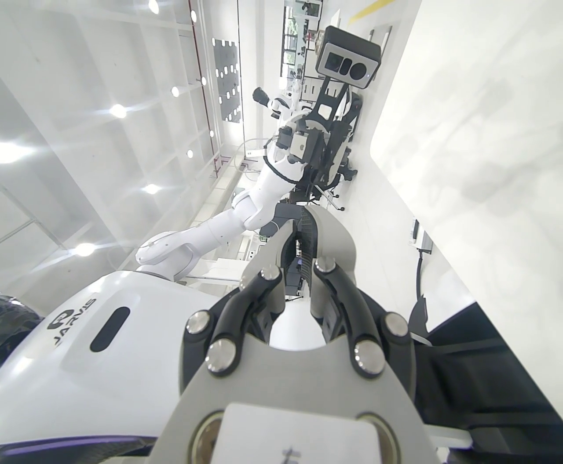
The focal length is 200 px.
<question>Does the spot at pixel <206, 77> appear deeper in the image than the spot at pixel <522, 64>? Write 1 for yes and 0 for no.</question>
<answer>1</answer>
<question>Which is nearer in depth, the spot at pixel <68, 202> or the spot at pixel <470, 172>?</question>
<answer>The spot at pixel <470, 172>.</answer>
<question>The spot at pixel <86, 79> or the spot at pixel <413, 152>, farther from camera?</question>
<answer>The spot at pixel <86, 79>.</answer>
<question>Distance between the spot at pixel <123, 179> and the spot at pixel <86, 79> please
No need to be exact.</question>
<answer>About 1.8 m.</answer>
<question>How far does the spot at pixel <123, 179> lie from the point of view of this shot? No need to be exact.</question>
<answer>About 4.3 m.</answer>
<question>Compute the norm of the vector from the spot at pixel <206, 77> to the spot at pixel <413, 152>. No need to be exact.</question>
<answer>About 8.1 m.</answer>
